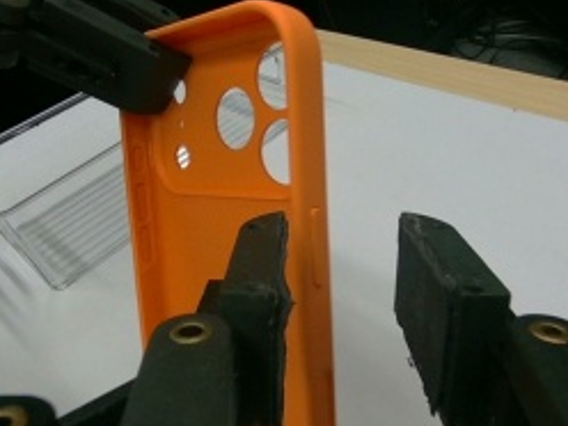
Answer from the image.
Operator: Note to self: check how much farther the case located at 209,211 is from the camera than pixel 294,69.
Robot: 0.042 m
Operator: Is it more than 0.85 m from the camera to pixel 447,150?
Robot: Nope
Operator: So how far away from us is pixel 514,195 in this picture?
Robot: 0.335 m
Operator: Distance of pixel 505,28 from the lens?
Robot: 1.836 m
